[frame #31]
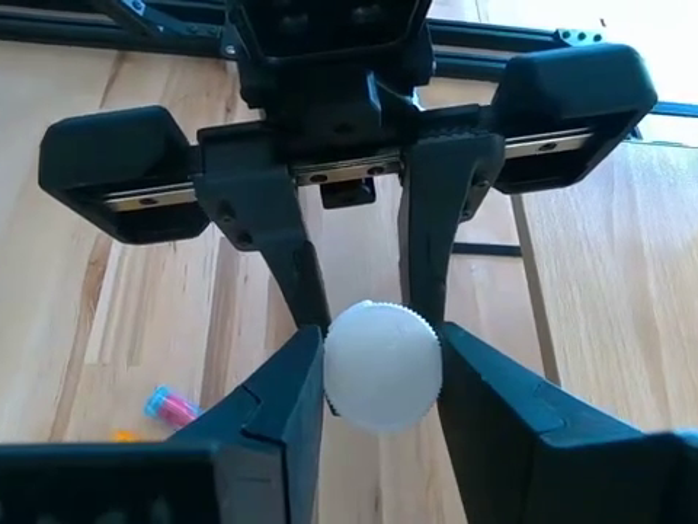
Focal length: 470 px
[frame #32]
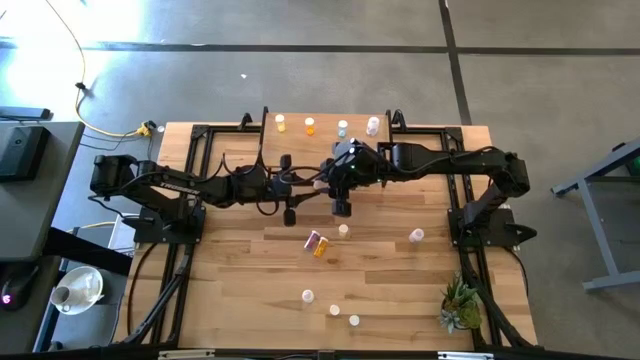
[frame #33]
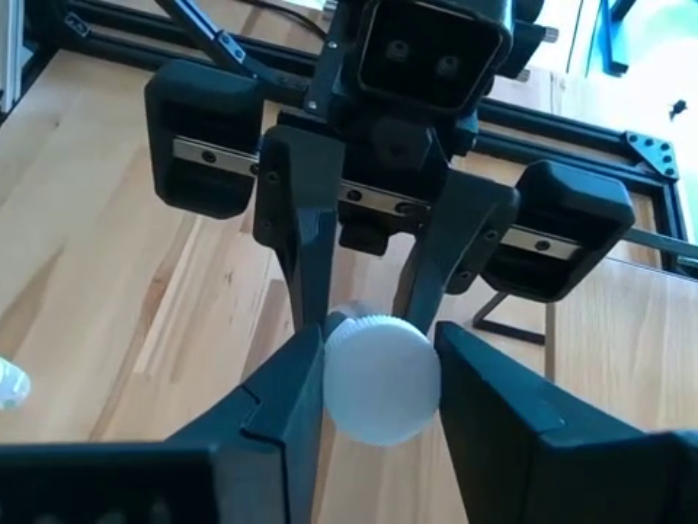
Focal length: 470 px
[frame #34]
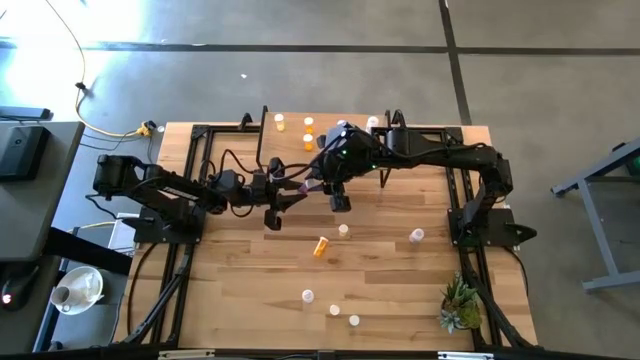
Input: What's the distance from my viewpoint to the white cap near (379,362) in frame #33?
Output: 9.8 cm
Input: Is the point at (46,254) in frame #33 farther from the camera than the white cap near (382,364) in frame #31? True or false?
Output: true
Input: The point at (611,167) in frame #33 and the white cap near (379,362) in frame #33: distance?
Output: 56.1 cm
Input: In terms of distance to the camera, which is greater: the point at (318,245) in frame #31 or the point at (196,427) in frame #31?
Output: the point at (318,245) in frame #31
